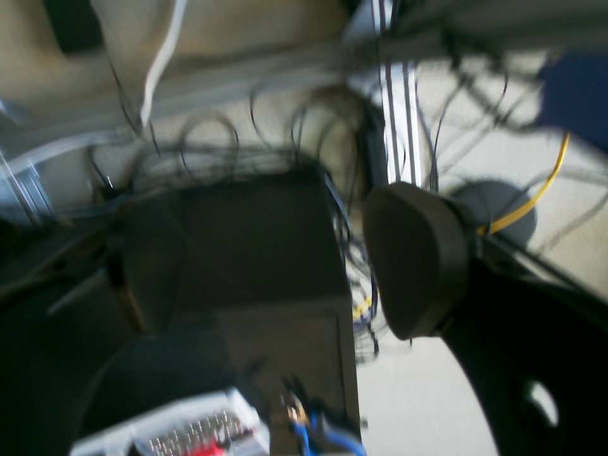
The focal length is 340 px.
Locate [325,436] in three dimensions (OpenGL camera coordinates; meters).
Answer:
(0.022, -0.221, -0.363)

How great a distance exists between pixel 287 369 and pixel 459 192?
623 mm

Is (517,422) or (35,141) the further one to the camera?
(35,141)

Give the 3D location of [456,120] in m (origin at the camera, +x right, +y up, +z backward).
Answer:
(0.323, 0.229, -0.743)

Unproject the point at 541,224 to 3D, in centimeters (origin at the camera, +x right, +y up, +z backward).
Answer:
(56.7, 0.8, -84.1)

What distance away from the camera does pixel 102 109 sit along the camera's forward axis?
651 millimetres

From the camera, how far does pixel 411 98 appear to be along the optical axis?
677 mm

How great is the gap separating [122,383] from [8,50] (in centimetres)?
67.0

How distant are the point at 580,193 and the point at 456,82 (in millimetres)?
403

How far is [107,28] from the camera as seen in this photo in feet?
1.975

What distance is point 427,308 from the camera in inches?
3.15

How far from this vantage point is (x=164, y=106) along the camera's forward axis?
2.238 ft

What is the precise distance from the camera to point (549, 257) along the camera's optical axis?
88.2cm

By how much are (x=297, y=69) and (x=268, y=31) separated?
83 mm

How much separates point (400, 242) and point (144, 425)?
1.065 feet

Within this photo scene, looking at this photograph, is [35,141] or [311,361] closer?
[311,361]

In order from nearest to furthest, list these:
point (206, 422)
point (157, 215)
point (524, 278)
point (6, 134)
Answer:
point (524, 278) → point (157, 215) → point (206, 422) → point (6, 134)

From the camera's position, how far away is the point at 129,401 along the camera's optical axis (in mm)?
357

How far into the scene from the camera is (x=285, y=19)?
0.630 metres

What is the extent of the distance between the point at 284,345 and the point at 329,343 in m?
0.043

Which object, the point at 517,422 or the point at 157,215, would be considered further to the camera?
the point at 157,215

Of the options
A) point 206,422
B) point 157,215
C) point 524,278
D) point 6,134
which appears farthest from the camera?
point 6,134

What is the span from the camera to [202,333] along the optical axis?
324 millimetres
